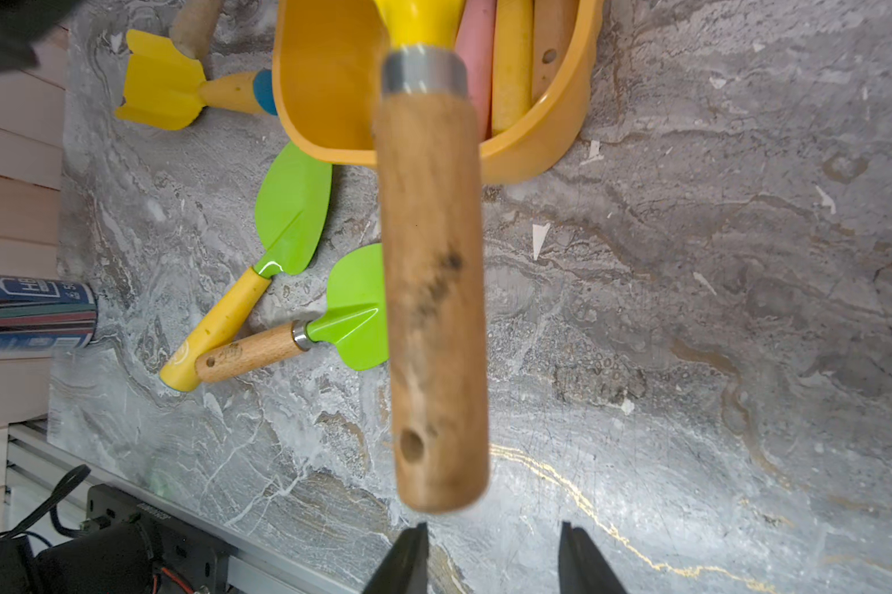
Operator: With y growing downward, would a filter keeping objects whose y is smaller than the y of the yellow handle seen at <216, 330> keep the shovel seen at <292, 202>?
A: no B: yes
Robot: B: yes
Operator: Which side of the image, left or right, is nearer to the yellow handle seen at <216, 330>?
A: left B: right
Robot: A: left
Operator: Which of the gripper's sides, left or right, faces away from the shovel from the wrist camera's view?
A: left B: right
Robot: B: right
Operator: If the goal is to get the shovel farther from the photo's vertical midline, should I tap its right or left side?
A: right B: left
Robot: A: right
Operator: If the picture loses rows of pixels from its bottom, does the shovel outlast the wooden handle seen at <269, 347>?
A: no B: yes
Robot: B: yes
